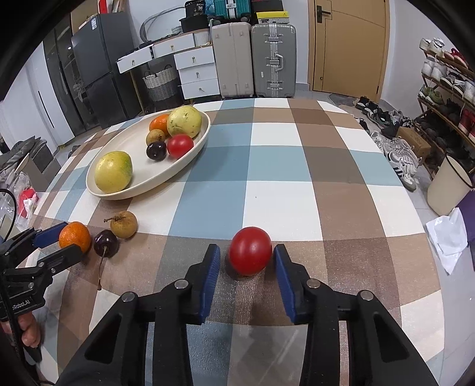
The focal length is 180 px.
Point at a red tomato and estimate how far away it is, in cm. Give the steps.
Location: (250, 251)
Edges: (234, 270), (265, 232)
Size in the image = √((265 − 234)² + (270 − 232)²) = 49 px
Physical size ≈ 3.6 cm
Depth = focal length × physical size / size in the image = 180 × 3.6 / 49 = 13.2 cm
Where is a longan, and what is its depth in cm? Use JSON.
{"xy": [124, 224], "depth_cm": 15.0}
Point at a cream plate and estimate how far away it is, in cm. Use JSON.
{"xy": [139, 184], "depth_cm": 16.9}
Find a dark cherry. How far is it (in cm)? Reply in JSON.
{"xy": [106, 243], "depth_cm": 14.1}
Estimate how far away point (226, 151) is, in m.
0.240
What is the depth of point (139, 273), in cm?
14.1
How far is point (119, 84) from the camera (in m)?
1.475
